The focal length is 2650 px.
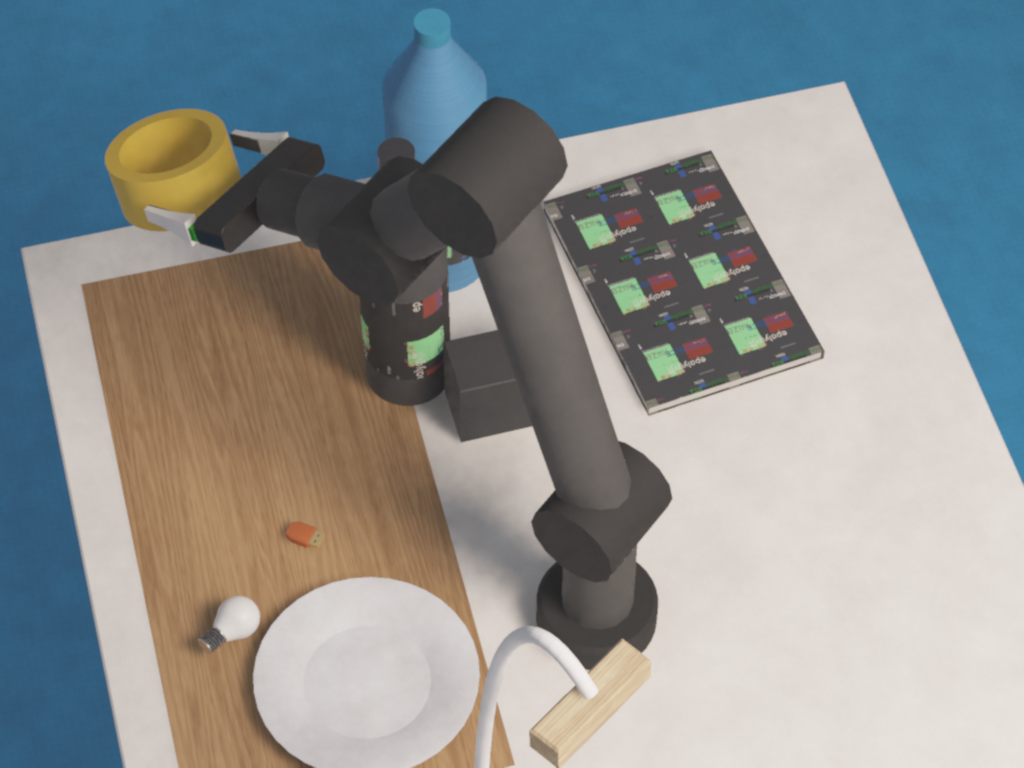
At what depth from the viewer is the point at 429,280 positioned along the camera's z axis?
2190mm

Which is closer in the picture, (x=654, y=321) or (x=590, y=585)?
(x=590, y=585)

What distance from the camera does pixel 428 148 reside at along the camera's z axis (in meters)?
2.23

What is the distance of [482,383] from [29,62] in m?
1.74

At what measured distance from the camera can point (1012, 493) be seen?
2.27 m

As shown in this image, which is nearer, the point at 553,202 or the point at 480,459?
the point at 480,459

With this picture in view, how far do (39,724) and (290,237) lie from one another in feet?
3.26

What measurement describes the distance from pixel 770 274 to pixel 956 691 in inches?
17.23

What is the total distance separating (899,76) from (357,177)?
30.98 inches

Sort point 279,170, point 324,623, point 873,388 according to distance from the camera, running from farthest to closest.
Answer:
point 873,388 → point 324,623 → point 279,170

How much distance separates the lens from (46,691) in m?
3.21

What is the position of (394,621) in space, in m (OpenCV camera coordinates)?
(-0.097, 0.196, 2.194)

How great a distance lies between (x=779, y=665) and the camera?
217.9cm

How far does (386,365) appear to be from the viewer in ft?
7.49

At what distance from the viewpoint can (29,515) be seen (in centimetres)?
335.3

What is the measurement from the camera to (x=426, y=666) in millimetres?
2173

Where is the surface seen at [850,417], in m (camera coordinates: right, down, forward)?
(0.296, 0.029, 2.320)
